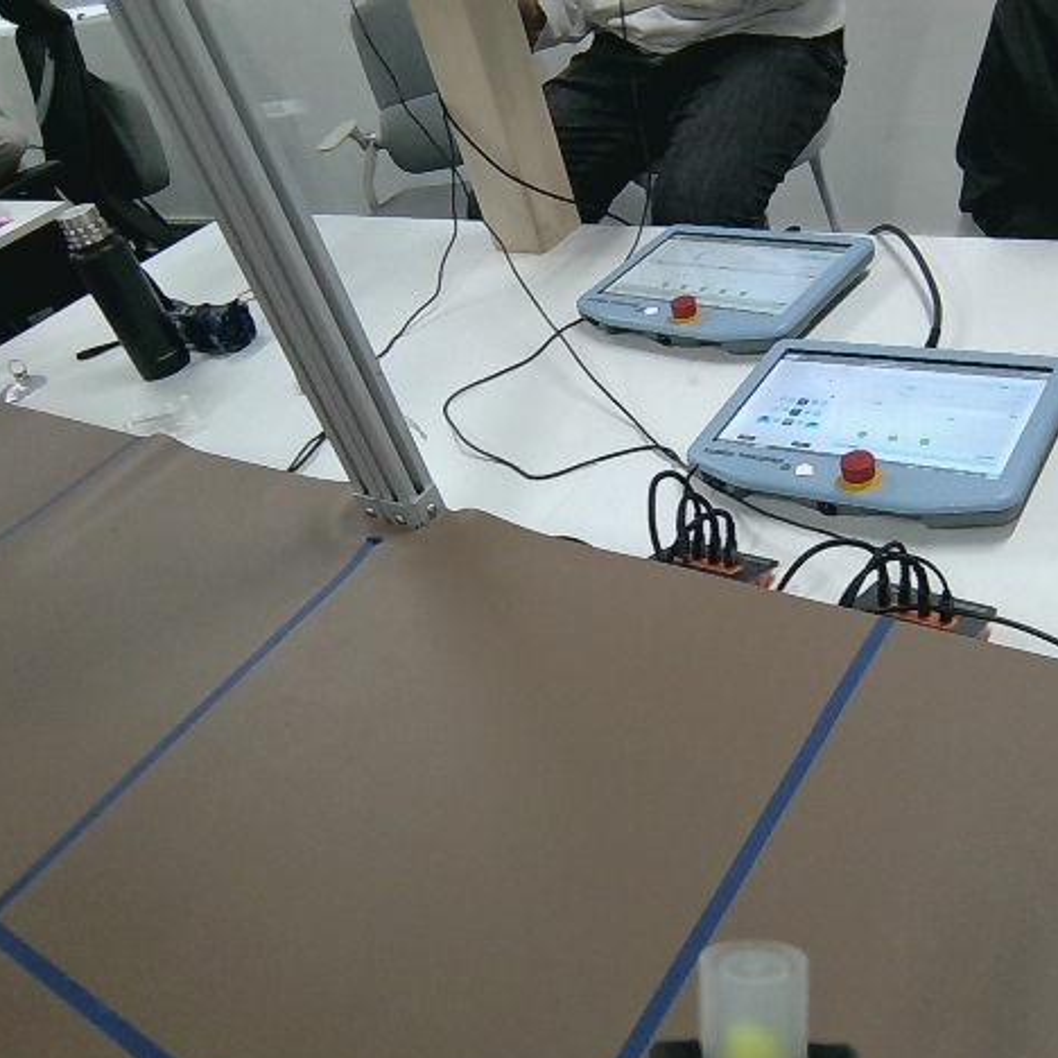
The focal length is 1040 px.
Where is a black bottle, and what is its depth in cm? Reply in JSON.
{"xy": [109, 270], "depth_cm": 132.6}
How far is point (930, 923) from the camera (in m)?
0.483
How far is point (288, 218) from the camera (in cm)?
65.9
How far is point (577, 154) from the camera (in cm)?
160.6
